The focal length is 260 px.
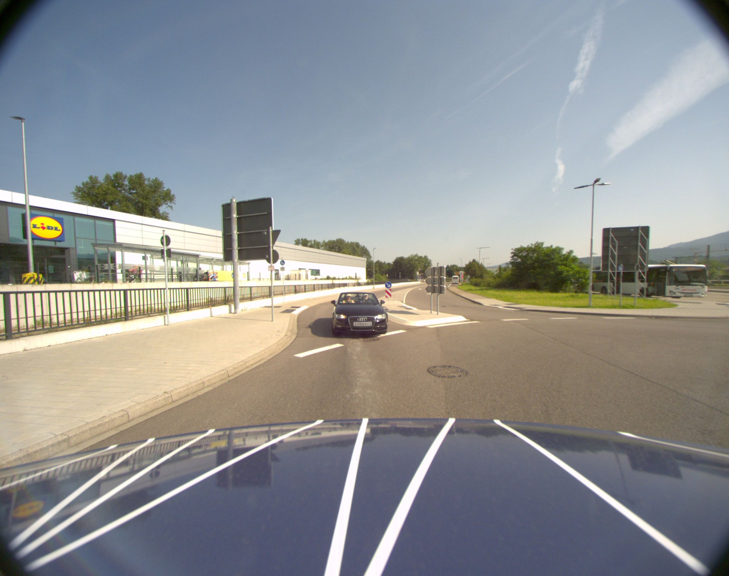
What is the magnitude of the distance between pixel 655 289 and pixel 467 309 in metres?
19.2

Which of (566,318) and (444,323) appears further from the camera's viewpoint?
(566,318)

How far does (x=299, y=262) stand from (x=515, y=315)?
140ft

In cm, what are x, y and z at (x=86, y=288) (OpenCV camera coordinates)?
(-1574, -14, 1443)

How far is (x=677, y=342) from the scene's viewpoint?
25.1ft

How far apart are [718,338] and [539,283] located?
3017 centimetres

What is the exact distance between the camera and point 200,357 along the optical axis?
582 cm

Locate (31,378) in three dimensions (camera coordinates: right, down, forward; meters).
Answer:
(-5.82, 1.52, 4.46)

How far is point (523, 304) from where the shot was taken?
20.8 meters

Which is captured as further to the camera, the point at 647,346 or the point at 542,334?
the point at 542,334

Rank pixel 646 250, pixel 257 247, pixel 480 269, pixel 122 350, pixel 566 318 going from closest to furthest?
pixel 122 350, pixel 257 247, pixel 566 318, pixel 646 250, pixel 480 269

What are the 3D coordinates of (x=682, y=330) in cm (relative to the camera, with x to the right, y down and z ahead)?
(1240, 154, 1004)

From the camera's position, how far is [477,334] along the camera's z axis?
911 centimetres

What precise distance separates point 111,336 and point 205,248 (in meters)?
29.9

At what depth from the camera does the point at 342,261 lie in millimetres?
67376

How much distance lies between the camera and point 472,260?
79.1 meters

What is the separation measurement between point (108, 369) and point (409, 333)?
7.76 metres

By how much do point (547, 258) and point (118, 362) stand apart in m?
39.5

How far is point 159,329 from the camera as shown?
28.9 feet

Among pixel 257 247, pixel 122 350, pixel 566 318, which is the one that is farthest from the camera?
pixel 566 318

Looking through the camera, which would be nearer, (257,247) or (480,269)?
(257,247)

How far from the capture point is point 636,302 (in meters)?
18.6

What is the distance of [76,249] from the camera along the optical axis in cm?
2215
